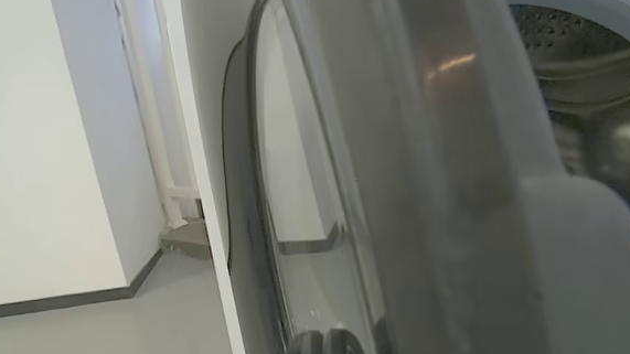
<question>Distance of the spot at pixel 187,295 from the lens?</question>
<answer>161.6 cm</answer>
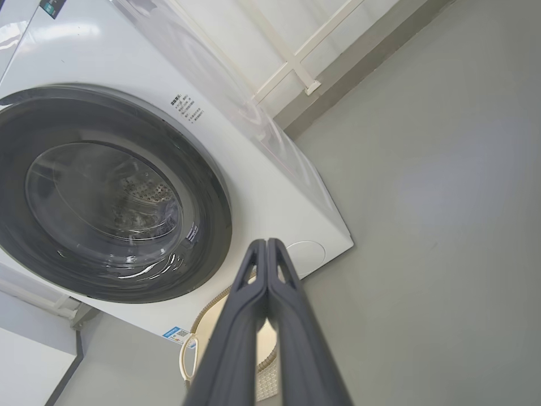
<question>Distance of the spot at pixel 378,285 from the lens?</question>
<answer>54.2 cm</answer>
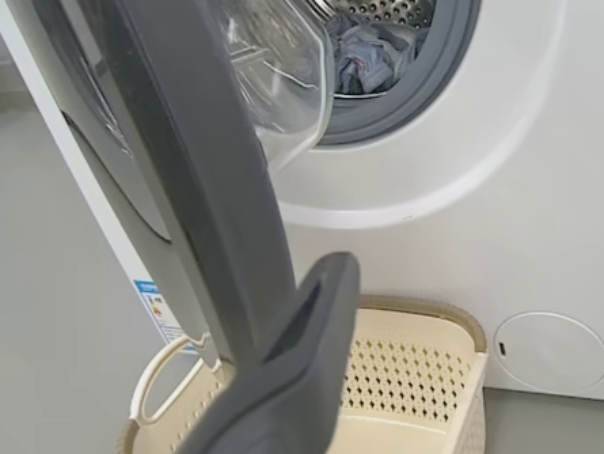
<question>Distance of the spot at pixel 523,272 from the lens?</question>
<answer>53.1 cm</answer>
